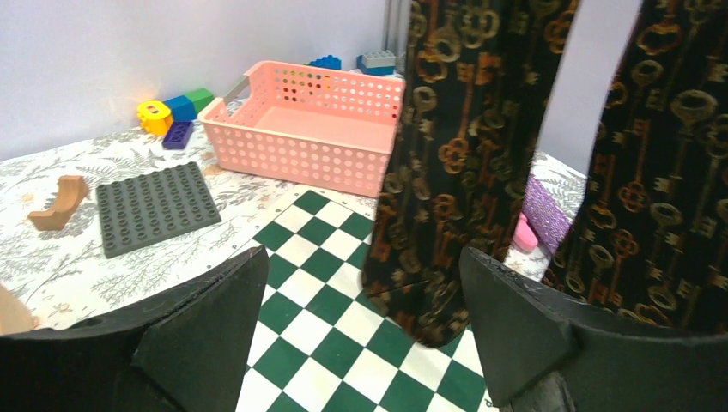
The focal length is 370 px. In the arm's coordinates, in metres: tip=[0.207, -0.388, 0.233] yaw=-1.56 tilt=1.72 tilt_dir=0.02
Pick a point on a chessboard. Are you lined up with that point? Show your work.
Chessboard: at (335, 360)
Going straight down, the gripper lands: below the picture
Error right in the picture ≈ -0.010 m
Error up in the picture ≈ 0.063 m
Picture right, in the arm's axes = (cos(yaw), sin(yaw)) = (cos(-1.56), sin(-1.56)) = (0.011, -1.000)
Picture up, in the arm's axes = (-sin(yaw), cos(yaw)) = (1.000, 0.011)
Move = error right × picture right + error up × picture up = -0.010 × (0.011, -1.000) + 0.063 × (1.000, 0.011) = (0.063, 0.011) m
New position = tip + move = (0.207, -0.388) + (0.063, 0.011) = (0.270, -0.377) m
Length of the move = √(0.063² + 0.011²) = 0.064 m
Lined up (within 0.02 m)? 0.064 ≥ 0.02, so no
